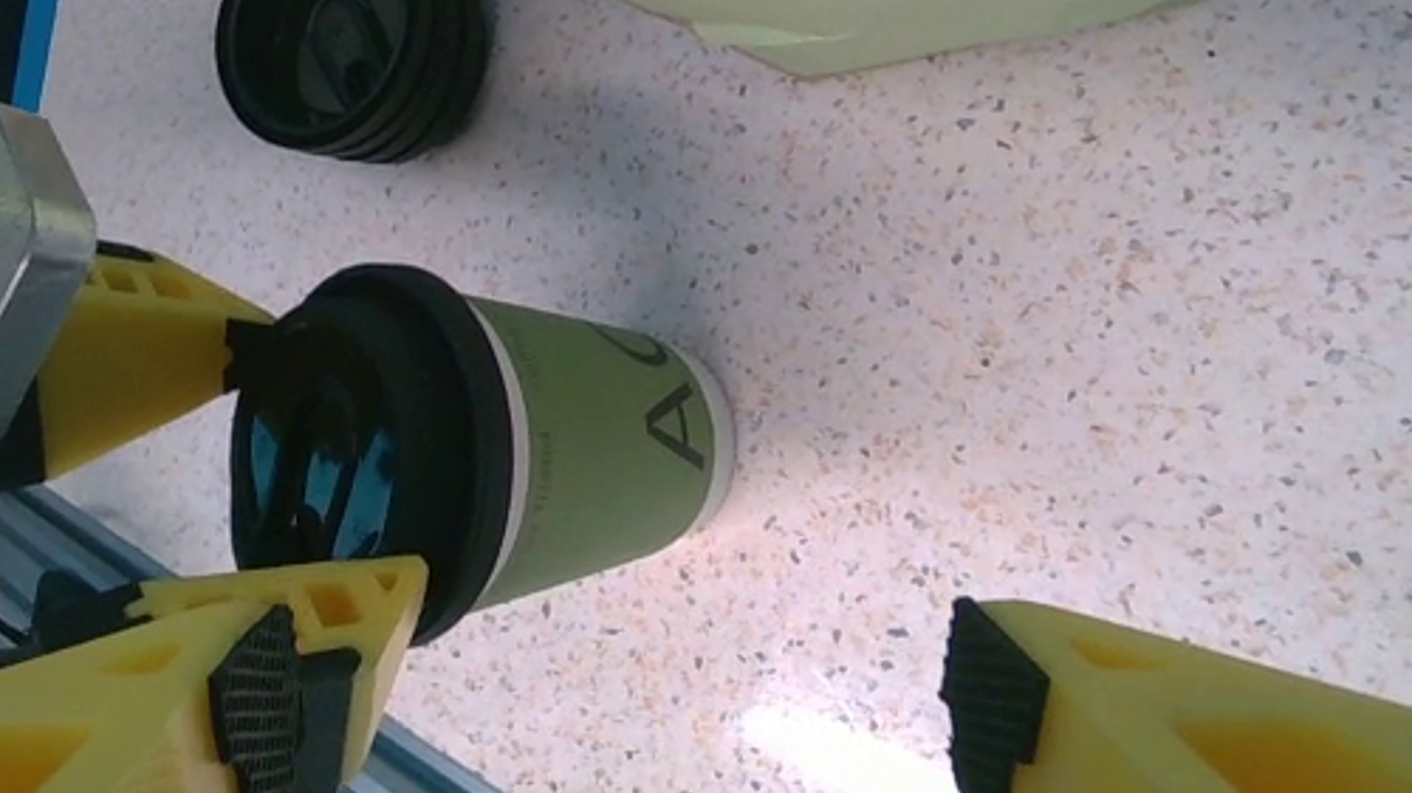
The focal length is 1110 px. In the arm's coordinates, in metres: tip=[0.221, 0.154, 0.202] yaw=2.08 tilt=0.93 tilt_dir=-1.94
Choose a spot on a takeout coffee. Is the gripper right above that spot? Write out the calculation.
Takeout coffee: pixel (574, 444)
Where the gripper would land: (1211, 535)
Offset right in the image: about -0.113 m
Offset up in the image: about 0.022 m
Image right, in the arm's axes = (cos(yaw), sin(yaw)) = (cos(2.08), sin(2.08)) = (-0.487, 0.873)
Image up, in the arm's axes = (-sin(yaw), cos(yaw)) = (-0.873, -0.487)
Move = offset right * image right + offset up * image up = -0.113 * (-0.487, 0.873) + 0.022 * (-0.873, -0.487) = (0.036, -0.109) m
New position = tip + move = (0.221, 0.154) + (0.036, -0.109) = (0.257, 0.045) m
Length of the move = sqrt(0.036^2 + (-0.109)^2) = 0.115 m
Lined up (within 0.02 m)? 0.115 >= 0.02, so no
